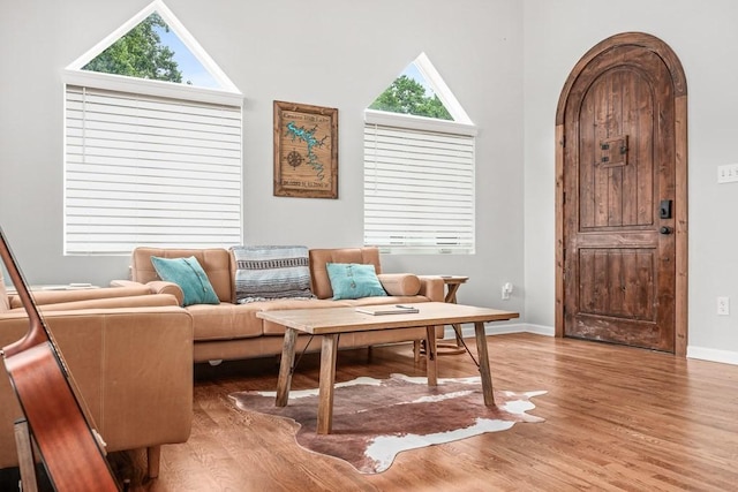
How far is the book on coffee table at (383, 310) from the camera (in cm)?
289.7
